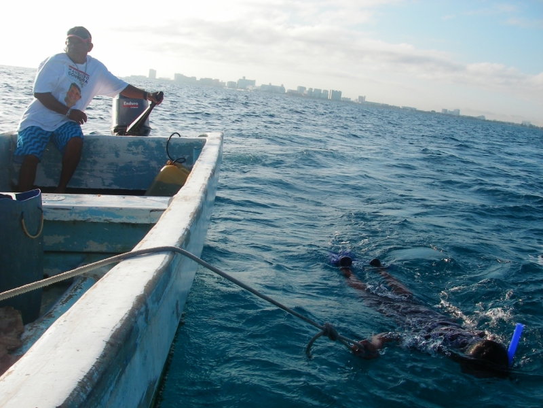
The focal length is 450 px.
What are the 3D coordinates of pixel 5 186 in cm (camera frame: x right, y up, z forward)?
(-240, 16, 406)

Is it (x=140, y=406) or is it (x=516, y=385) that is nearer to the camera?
(x=140, y=406)

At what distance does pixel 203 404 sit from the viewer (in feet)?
8.30

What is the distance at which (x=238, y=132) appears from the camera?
54.3ft

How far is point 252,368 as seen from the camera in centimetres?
292

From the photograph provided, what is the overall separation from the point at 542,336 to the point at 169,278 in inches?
136

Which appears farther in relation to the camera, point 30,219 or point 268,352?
point 268,352

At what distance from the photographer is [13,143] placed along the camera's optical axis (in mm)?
4090

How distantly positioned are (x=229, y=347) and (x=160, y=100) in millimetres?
2879

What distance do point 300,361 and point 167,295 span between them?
1488 millimetres

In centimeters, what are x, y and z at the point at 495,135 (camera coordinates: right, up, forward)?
(2425, 737, 4853)

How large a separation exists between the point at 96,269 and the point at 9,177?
213cm

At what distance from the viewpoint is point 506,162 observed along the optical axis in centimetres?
1856

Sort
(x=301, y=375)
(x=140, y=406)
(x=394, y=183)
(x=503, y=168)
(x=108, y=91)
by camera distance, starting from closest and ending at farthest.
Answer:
(x=140, y=406), (x=301, y=375), (x=108, y=91), (x=394, y=183), (x=503, y=168)

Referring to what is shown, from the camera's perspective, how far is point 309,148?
46.7ft

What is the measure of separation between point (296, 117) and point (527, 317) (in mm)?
27019

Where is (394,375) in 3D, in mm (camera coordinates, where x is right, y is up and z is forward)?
(839, -1162, 3057)

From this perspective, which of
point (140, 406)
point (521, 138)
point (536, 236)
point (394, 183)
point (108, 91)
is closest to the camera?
point (140, 406)

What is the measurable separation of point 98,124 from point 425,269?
1200 centimetres

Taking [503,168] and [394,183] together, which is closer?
[394,183]

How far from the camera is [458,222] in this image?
7191mm

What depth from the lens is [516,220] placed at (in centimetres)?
790

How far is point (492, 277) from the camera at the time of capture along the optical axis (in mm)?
4992
